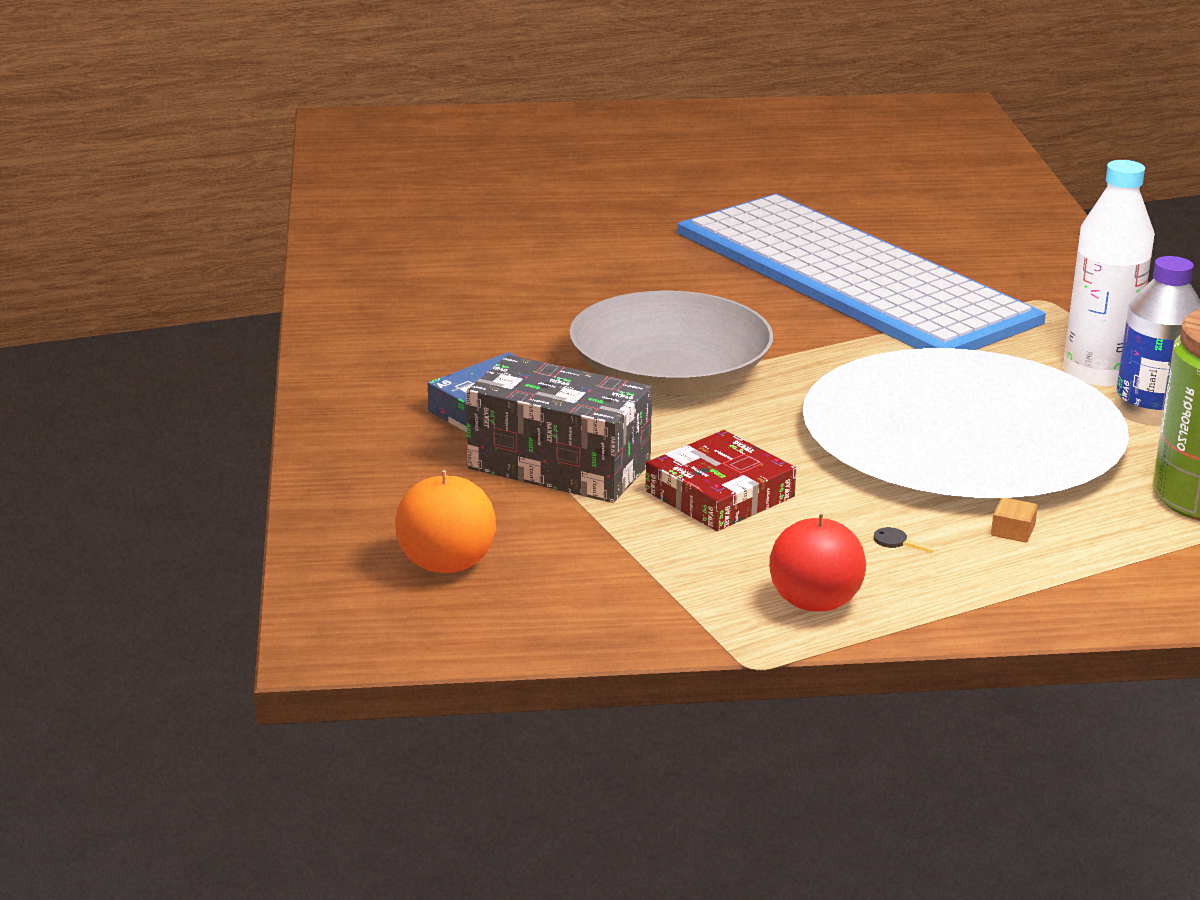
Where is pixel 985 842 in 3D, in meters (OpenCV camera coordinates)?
(0.470, 0.479, 2.589)

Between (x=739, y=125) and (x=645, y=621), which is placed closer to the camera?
(x=645, y=621)

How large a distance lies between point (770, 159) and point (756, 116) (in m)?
0.14

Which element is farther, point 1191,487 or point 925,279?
point 925,279

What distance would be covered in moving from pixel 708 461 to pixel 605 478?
8.1 centimetres

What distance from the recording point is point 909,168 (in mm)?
2252

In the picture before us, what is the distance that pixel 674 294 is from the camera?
1.87 metres

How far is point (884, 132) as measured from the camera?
2349 millimetres

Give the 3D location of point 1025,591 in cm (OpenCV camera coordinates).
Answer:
(30.3, 10.1, 151.1)

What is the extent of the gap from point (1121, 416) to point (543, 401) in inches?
18.69

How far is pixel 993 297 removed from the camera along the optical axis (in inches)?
75.70

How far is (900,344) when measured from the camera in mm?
1868

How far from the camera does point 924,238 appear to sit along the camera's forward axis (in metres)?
2.08

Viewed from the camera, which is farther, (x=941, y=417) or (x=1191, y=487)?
(x=941, y=417)

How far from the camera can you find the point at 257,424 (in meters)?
3.53

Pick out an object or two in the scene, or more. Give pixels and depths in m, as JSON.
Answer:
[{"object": "block", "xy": [1014, 519], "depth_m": 1.565}, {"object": "keyboard", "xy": [862, 275], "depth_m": 1.958}]

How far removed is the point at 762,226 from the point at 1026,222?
0.28 metres

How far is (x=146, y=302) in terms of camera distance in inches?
150.58
